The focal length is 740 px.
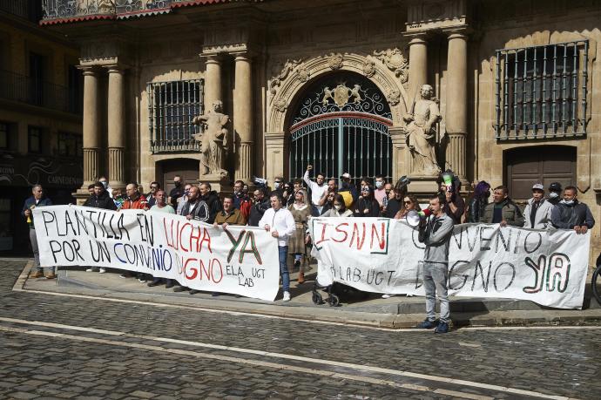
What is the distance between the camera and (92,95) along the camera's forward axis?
2255 centimetres

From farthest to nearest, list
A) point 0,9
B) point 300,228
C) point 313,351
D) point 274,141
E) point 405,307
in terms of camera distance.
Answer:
1. point 0,9
2. point 274,141
3. point 300,228
4. point 405,307
5. point 313,351

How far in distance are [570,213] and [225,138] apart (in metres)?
10.4

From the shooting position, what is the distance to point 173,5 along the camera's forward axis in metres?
19.8

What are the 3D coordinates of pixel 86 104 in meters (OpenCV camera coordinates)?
(-6.50, -2.91, 22.52)

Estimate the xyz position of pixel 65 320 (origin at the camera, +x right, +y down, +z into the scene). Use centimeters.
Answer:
(-321, 164, 1012)

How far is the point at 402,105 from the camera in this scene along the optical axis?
61.7 feet

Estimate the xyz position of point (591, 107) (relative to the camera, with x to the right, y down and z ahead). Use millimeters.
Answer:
(6513, -2064, 16562)

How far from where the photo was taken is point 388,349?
28.0 feet

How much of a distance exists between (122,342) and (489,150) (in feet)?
38.4

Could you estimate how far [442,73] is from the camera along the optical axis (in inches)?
725

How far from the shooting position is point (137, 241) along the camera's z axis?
13578 millimetres

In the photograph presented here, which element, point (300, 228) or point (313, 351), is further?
point (300, 228)

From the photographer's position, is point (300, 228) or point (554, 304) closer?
point (554, 304)

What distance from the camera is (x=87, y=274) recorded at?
561 inches

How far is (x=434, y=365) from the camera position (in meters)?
7.69

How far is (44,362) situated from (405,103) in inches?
514

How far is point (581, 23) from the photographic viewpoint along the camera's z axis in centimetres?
1673

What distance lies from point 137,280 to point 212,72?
8.29m

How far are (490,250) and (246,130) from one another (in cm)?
1043

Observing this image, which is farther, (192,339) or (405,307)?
(405,307)

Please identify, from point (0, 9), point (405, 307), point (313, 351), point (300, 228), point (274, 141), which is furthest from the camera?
point (0, 9)

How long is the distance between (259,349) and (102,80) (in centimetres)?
1658
